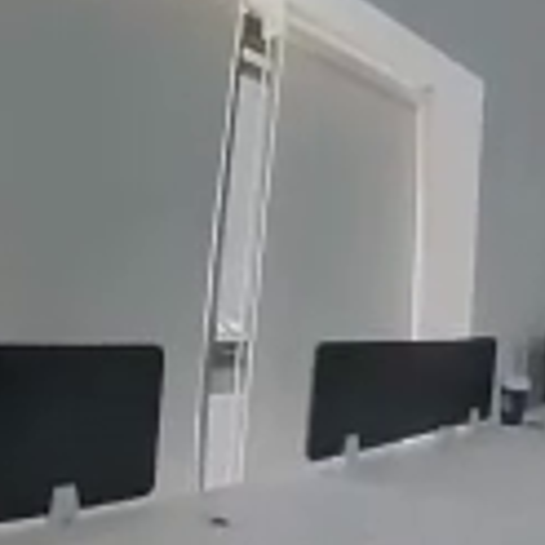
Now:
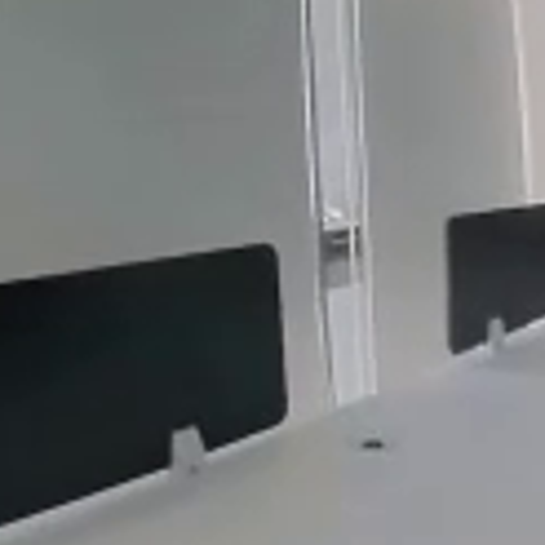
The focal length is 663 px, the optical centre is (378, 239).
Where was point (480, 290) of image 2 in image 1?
[344, 409]
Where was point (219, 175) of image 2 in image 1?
[126, 281]
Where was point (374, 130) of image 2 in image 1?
[271, 260]
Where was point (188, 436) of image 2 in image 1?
[66, 492]
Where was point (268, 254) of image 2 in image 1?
[156, 355]
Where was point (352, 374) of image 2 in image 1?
[222, 464]
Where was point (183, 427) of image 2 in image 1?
[64, 485]
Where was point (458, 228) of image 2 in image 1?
[329, 353]
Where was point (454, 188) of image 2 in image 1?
[338, 318]
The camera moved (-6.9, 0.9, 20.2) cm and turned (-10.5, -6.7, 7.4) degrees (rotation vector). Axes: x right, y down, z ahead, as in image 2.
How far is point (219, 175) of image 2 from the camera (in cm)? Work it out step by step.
Match in image 1: (126, 281)
Lens distortion: too large to triangulate
Depth by eye ~ 102.2 cm
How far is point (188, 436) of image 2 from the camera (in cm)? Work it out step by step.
Match in image 1: (66, 492)
Lens distortion: too large to triangulate
Depth by eye ~ 74.5 cm
